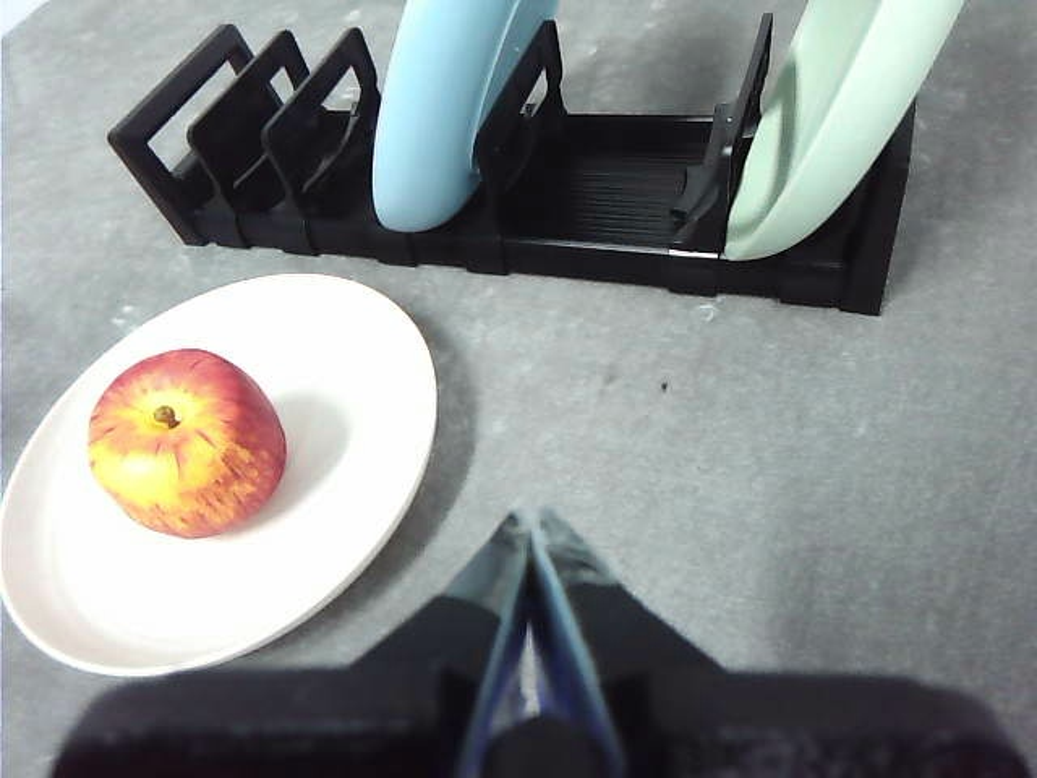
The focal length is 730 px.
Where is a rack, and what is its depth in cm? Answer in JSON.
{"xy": [584, 201], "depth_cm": 39.6}
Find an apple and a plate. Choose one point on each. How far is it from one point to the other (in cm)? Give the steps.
Apple: pixel (187, 443), depth ~ 27.0 cm
Plate: pixel (349, 407), depth ~ 34.5 cm
Difference across the image ~ 4.2 cm
Depth difference = 34.5 - 27.0 = 7.5 cm
Straight-line distance = sqrt(difference across the image**2 + depth difference**2) = sqrt(4.2**2 + 7.5**2) = 8.6 cm
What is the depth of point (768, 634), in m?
0.248
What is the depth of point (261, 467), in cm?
29.1
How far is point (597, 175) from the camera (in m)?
0.406
